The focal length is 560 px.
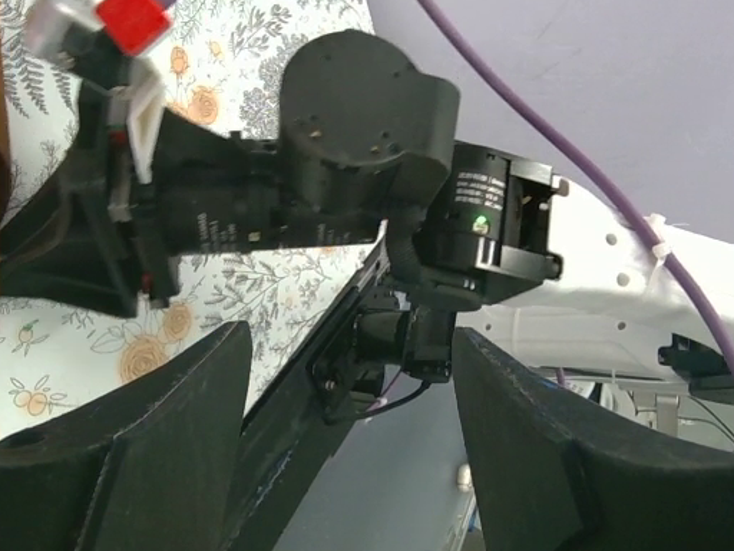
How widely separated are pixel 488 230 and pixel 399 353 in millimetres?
356

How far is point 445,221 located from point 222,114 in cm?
26.9

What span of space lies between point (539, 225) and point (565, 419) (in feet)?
0.703

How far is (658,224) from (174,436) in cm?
29.6

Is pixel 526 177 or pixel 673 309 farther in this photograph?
pixel 673 309

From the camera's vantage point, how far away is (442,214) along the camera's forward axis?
272mm

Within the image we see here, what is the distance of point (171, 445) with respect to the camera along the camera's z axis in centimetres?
8.7

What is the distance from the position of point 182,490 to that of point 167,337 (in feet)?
1.114

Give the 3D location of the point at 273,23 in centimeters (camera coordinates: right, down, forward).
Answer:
(-8.8, -23.5, 51.7)

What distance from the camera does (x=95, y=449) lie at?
6.7cm

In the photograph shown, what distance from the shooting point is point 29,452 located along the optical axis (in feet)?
0.210

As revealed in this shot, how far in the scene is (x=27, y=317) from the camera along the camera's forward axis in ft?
1.055

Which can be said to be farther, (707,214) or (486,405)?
(707,214)

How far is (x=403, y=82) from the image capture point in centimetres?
20.7

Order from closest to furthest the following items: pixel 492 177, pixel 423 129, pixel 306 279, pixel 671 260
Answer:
pixel 423 129
pixel 492 177
pixel 671 260
pixel 306 279

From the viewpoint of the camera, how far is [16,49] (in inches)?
12.34

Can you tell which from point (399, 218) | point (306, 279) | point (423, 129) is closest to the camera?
point (423, 129)

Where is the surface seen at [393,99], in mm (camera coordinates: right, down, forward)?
(10, -64, 205)

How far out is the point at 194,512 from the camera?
0.100 m

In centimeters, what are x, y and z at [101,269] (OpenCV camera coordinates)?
(-13.3, -0.3, 27.6)

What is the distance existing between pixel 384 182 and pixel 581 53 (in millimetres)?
545

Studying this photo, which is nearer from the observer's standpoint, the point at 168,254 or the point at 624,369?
the point at 168,254

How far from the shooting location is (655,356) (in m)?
0.425
